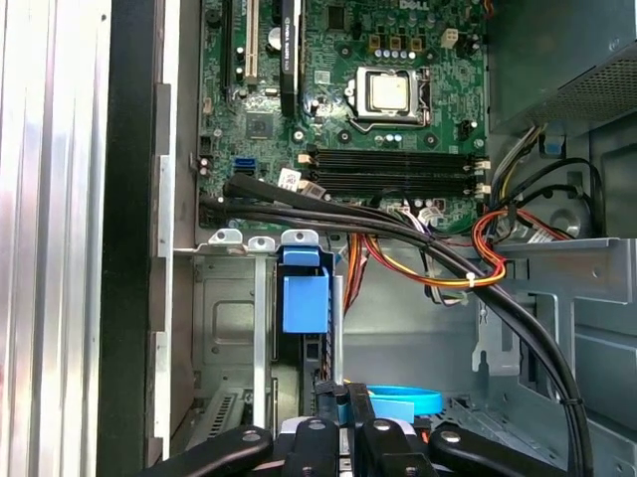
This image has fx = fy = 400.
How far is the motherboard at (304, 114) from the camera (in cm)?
34.2
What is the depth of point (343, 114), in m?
0.33
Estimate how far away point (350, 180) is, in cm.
32.1
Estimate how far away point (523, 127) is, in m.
0.34
